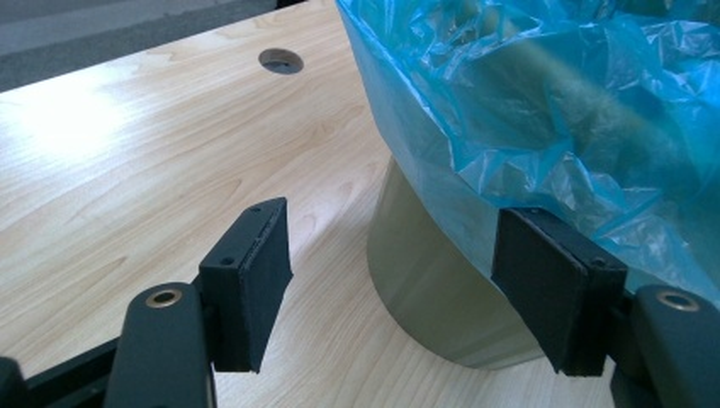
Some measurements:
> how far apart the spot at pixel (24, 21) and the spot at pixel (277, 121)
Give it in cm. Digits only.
159.7
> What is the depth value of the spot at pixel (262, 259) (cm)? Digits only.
7.7
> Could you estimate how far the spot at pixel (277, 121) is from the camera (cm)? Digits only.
34.8
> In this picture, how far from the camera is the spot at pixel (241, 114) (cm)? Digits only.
34.2
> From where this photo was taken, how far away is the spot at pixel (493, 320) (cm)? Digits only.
19.9
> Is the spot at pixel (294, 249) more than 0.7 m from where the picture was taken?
No
